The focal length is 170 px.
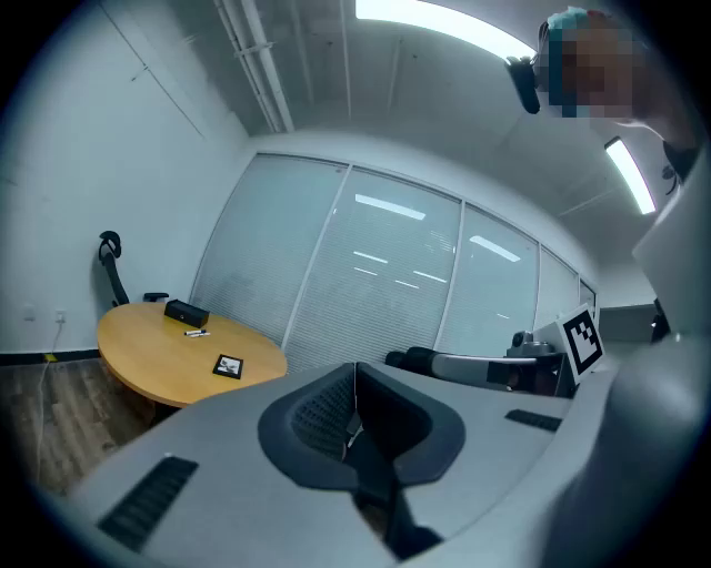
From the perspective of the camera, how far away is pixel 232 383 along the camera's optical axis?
539 millimetres

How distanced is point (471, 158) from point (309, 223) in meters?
2.091

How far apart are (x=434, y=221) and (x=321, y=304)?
4.199ft

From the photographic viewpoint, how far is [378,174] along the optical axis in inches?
59.82

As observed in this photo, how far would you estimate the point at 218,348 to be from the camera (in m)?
0.738

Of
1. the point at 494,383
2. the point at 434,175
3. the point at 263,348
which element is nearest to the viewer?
the point at 494,383

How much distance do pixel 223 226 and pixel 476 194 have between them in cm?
273.1

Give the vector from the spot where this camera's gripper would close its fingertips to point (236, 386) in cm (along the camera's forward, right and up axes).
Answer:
(42.3, -49.8, -37.2)

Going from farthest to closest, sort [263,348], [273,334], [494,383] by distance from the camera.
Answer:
[273,334], [263,348], [494,383]

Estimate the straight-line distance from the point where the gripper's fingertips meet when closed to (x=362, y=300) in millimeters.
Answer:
1254

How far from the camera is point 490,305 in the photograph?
1.336 metres

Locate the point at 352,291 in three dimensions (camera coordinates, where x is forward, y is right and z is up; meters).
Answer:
(1.369, -0.030, -0.071)

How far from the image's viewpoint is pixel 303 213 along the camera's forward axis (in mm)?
1468

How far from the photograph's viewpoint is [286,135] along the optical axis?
160.5cm

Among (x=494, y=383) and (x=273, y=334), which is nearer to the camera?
(x=494, y=383)

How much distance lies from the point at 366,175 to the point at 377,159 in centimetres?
26.2

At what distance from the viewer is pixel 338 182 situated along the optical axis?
1.511 meters

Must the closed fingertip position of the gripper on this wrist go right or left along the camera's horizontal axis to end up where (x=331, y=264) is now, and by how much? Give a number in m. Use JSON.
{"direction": "left", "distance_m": 0.216}

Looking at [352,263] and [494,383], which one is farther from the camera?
[352,263]

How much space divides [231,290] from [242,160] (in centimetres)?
160.7

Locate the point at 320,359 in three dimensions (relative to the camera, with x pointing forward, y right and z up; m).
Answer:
(1.296, -0.295, -0.641)

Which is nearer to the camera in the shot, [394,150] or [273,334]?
[273,334]

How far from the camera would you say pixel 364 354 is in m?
1.300

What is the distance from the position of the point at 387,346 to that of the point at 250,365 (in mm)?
987

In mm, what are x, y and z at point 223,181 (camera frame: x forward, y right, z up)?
(1503, -1569, 1203)

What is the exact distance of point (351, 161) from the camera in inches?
59.61

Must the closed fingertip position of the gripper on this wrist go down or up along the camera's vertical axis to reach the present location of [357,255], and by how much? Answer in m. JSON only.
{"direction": "up", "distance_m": 0.282}
